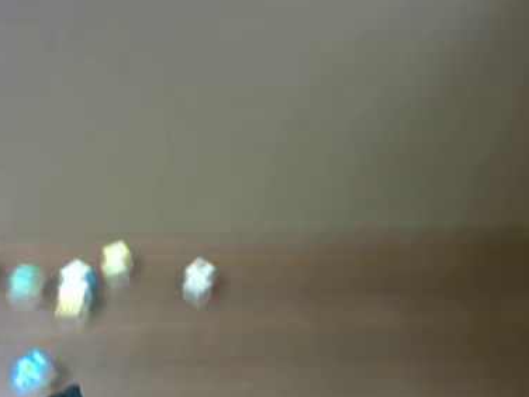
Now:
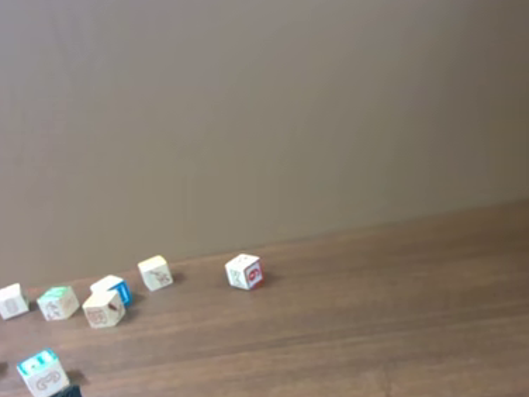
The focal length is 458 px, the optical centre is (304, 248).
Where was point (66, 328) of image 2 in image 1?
[35, 312]
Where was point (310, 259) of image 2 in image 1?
[254, 266]
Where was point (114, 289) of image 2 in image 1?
[85, 279]
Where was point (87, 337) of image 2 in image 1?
[58, 326]
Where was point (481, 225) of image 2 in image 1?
[396, 254]
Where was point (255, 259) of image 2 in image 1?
[211, 269]
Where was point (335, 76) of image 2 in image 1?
[302, 118]
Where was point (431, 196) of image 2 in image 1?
[362, 216]
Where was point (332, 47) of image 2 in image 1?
[305, 94]
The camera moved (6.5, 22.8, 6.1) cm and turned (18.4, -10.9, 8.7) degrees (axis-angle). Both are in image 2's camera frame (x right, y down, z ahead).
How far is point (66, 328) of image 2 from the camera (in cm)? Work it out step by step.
Same point in image 1: (35, 312)
Lens distortion: small
With the camera's turn undone = (35, 312) rotated by (-18.4, 10.9, -8.7) degrees = (143, 497)
Disparity in y = 497 - 328 = 169 px
Pixels from centre = 497 - 248 = 249 px
Depth = (focal length * move down - pixels from centre * move ahead) / disparity = (458 * 22.8 - 249 * 6.1) / 169 = (10442.4 - 1518.9) / 169 = 8923.5 / 169 = 52.8 cm
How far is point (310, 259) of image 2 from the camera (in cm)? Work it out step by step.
Same point in image 1: (254, 266)
Lens distortion: small
With the camera's turn undone = (254, 266) rotated by (-18.4, 10.9, -8.7) degrees = (357, 421)
Disparity in y = 421 - 259 = 162 px
Pixels from centre = 421 - 248 = 173 px
Depth = (focal length * move down - pixels from centre * move ahead) / disparity = (458 * 22.8 - 173 * 6.1) / 162 = (10442.4 - 1055.3) / 162 = 9387.1 / 162 = 57.9 cm
